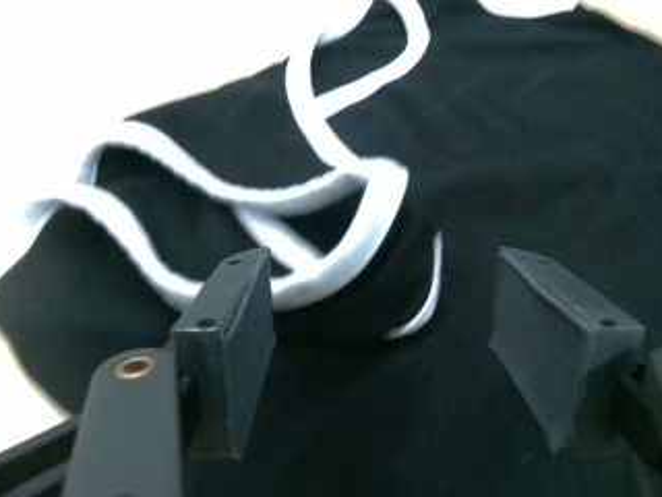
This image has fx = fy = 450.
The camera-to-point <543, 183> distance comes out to 7 inches.
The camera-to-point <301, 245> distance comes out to 6 inches.
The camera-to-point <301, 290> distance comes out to 5 inches.
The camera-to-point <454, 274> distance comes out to 6 inches.
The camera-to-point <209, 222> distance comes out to 6 inches.
